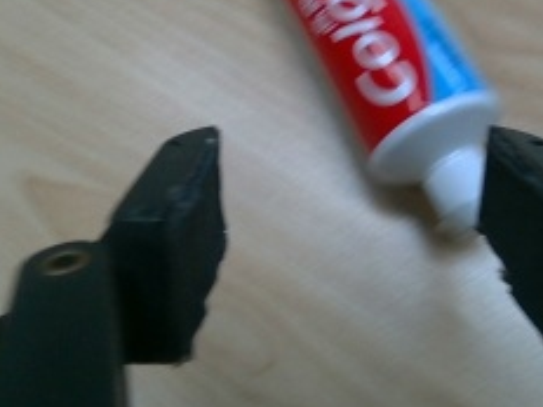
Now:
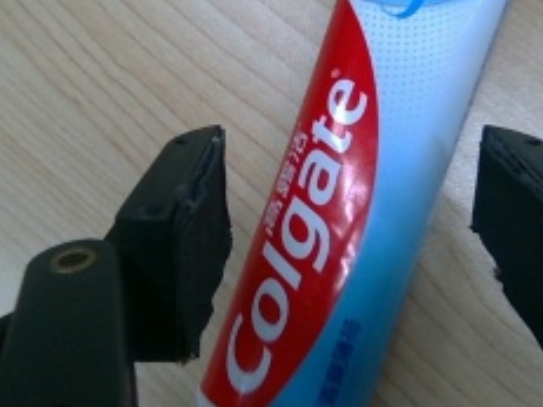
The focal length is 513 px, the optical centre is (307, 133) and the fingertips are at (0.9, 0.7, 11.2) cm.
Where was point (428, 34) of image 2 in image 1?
out of view
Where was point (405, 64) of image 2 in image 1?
out of view
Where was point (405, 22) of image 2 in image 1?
out of view
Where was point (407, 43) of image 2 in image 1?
out of view
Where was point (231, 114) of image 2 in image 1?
[200, 3]
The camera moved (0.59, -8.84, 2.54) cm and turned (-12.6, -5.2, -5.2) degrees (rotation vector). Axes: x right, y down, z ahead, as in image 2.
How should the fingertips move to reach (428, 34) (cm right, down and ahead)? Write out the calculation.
Same point in image 1: out of view, so can't triangulate
Depth ≈ 12.3 cm
Right of the camera = (x − centre x) × depth ÷ focal length = (428 − 307) × 12.3 ÷ 513 = 2.9 cm
Down from the camera = (y − centre y) × depth ÷ focal length = (34 − 133) × 12.3 ÷ 513 = -2.4 cm
Offset = (right, down, depth) − fingertips = (2.9, -2.4, 12.3) − (0.9, 0.7, 11.2) = (2.0, -3.1, 1.1) cm
Is that point where the fingertips would close? no
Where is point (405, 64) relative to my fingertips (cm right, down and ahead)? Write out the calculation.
Same point in image 1: out of view, so can't triangulate
Depth ≈ 12.1 cm
Right of the camera = (x − centre x) × depth ÷ focal length = (405 − 307) × 12.1 ÷ 513 = 2.3 cm
Down from the camera = (y − centre y) × depth ÷ focal length = (64 − 133) × 12.1 ÷ 513 = -1.6 cm
Offset = (right, down, depth) − fingertips = (2.3, -1.6, 12.1) − (0.9, 0.7, 11.2) = (1.4, -2.3, 0.9) cm
Is that point where the fingertips would close? no
